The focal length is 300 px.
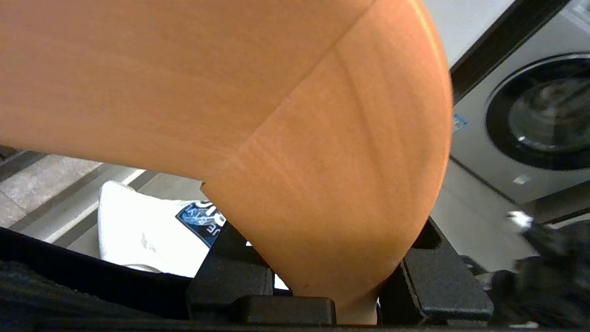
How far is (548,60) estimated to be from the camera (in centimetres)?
95.8

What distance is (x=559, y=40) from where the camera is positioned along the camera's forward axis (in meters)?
0.926

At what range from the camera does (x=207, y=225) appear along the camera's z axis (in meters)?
0.647

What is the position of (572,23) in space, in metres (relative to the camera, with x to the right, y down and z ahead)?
(0.793, -0.416, 0.895)

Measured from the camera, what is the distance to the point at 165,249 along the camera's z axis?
24.27 inches

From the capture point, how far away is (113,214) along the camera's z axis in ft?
1.948

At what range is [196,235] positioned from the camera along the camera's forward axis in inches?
25.35

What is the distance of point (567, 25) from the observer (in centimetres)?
90.0

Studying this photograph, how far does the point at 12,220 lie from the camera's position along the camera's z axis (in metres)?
0.614

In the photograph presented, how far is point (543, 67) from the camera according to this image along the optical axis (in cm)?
97.6
